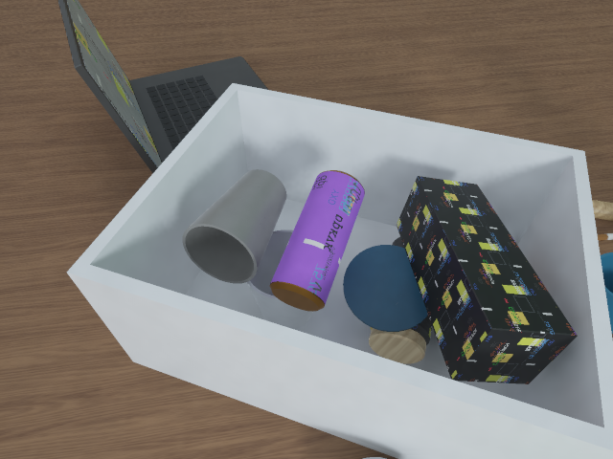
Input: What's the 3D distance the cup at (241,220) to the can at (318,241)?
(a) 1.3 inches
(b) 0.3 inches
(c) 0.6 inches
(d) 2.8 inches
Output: d
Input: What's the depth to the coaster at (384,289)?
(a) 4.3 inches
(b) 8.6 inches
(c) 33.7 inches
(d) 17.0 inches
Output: d
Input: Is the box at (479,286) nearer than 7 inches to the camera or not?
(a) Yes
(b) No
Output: b
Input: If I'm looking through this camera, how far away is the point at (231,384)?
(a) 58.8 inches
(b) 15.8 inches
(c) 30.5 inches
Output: b
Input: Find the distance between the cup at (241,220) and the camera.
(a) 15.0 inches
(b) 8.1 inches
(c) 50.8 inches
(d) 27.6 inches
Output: a
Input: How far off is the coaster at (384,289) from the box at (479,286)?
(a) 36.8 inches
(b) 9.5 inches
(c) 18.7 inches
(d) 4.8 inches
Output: d
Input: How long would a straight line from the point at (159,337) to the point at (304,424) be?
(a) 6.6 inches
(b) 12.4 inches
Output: a
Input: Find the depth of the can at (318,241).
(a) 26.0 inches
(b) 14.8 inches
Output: b
